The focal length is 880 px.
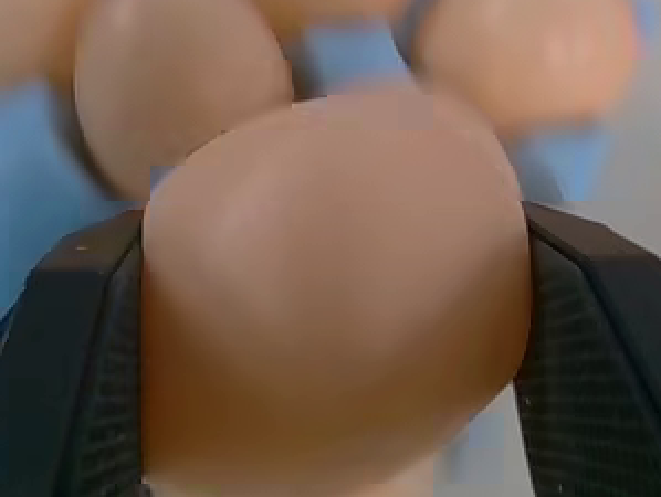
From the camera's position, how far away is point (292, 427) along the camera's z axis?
0.271 ft

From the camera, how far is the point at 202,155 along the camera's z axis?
89 millimetres

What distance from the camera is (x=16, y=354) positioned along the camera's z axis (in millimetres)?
67

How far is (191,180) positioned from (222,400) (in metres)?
0.022

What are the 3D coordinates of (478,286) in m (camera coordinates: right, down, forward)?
(0.014, 0.003, 0.086)

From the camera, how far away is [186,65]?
0.146 meters

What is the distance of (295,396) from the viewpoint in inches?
3.20

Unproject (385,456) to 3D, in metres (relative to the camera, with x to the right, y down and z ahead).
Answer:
(0.005, 0.020, 0.087)

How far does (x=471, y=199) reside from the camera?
0.087 m

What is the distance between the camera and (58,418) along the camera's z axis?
0.206ft

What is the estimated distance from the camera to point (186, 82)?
0.145 metres

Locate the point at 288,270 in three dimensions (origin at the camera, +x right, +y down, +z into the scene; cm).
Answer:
(-0.4, 0.2, 8.0)

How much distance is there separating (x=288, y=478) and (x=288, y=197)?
0.027 metres

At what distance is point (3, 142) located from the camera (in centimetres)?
14.6

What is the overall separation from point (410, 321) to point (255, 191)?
0.062 feet

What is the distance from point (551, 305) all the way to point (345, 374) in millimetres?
20

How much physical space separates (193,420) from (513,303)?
0.108ft
